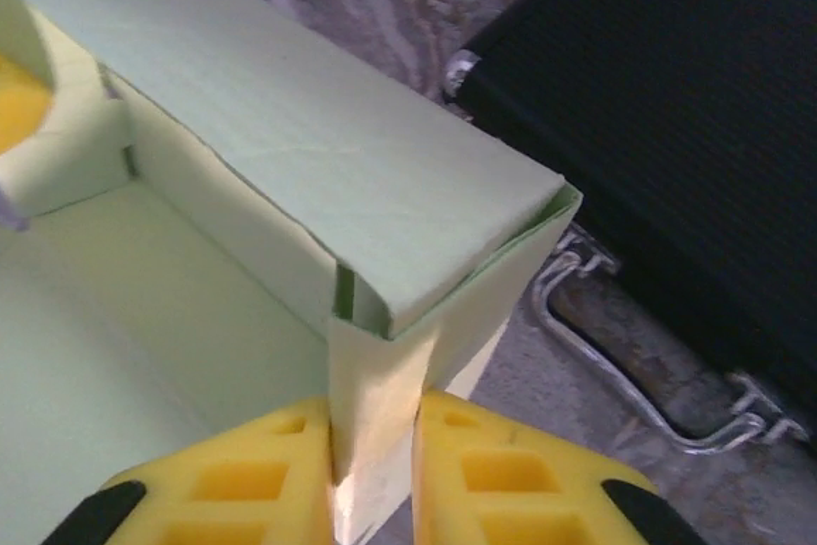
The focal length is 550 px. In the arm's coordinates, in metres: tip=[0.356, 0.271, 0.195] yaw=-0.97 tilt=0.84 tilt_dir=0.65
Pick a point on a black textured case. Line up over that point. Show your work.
Black textured case: at (678, 86)
Where the gripper would land: (373, 422)
Error right in the picture ≈ 0.127 m
Error up in the picture ≈ 0.135 m
Picture right, in the arm's axes = (cos(yaw), sin(yaw)) = (cos(-0.97), sin(-0.97)) = (0.565, -0.825)
Picture up, in the arm's axes = (-sin(yaw), cos(yaw)) = (0.825, 0.565)
Move = error right × picture right + error up × picture up = 0.127 × (0.565, -0.825) + 0.135 × (0.825, 0.565) = (0.183, -0.028) m
Goal = tip + move = (0.356, 0.271) + (0.183, -0.028) = (0.539, 0.243) m
Length of the move = √(0.183² + (-0.028)²) = 0.185 m
Lined up to begin with (within 0.02 m)? 0.185 ≥ 0.02, so no
